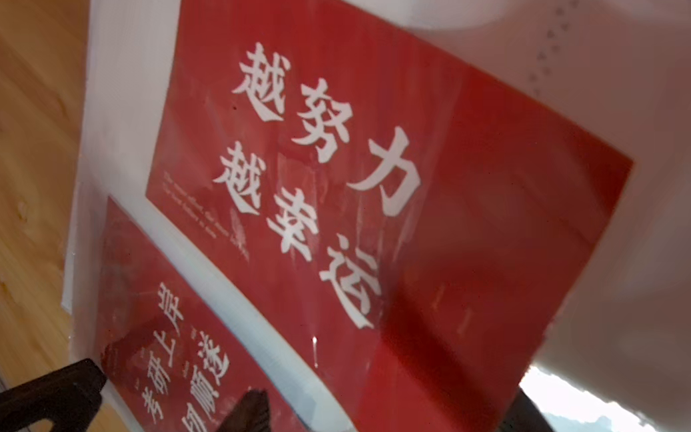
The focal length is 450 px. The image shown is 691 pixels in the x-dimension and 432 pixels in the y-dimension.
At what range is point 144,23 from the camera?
0.567 ft

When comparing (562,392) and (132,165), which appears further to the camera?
(132,165)

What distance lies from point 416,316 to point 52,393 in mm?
157

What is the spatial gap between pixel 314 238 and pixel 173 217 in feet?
0.236

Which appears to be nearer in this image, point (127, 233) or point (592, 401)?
point (592, 401)

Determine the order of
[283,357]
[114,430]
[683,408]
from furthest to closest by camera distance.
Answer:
1. [114,430]
2. [283,357]
3. [683,408]

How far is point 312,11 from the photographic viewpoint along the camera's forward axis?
0.120m

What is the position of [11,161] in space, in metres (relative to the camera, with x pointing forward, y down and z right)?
(0.330, -0.038, -0.229)

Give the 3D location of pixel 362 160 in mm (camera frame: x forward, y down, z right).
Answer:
(117, -14, 5)

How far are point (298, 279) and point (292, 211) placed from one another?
0.019 m

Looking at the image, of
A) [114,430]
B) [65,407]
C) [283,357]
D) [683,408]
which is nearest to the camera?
[683,408]

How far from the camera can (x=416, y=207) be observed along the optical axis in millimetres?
109

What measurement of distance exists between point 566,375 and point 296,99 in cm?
9.8

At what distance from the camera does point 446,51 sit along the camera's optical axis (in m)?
0.100

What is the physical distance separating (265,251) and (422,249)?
2.28 inches

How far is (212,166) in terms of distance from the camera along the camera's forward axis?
15.6cm

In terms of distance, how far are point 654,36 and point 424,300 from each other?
0.074 m

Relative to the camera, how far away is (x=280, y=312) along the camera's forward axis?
0.148 metres

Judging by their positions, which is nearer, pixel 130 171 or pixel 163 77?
pixel 163 77

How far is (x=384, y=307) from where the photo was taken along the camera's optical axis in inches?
4.65

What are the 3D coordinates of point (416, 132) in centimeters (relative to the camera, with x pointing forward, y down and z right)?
(10.5, -1.9, 1.7)

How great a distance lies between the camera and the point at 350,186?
12.1cm

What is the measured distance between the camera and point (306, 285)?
0.452 feet
